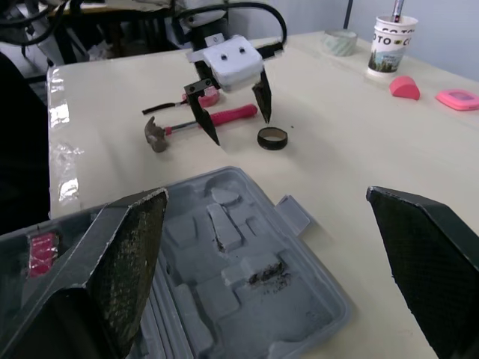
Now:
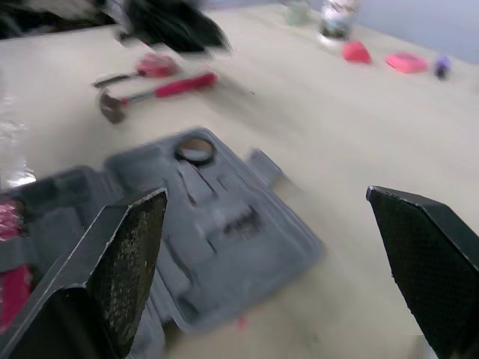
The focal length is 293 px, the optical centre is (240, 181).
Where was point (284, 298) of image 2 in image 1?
out of view
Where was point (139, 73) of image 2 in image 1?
[184, 102]
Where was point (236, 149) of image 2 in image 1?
[270, 190]
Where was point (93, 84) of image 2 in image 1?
[142, 111]
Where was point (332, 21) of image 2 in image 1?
[380, 53]
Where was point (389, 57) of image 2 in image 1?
[441, 93]
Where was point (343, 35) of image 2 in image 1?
[390, 68]
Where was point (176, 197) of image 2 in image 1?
[204, 240]
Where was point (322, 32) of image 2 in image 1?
[368, 64]
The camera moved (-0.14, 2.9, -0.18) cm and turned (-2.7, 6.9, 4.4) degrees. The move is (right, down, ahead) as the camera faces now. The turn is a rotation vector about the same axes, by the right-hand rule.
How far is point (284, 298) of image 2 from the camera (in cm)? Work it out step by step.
In image 1: out of view, so can't triangulate
Depth by eye ≈ 21.1 cm
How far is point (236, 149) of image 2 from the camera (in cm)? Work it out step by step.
In image 1: (270, 190)
Lens distortion: small
With the camera's turn undone = (270, 190) rotated by (2.7, -6.9, -4.4) degrees = (235, 175)
Shift in y = 175 − 149 = 26 px
Pixels from centre = 175 − 181 = -6 px
Depth = (focal length × move down − pixels from centre × move ahead) ÷ shift = (293 × 2.9 − (-6) × (-0.18)) ÷ 26 = (849.7 − 1.08) ÷ 26 = 848.62 ÷ 26 = 32.6 cm
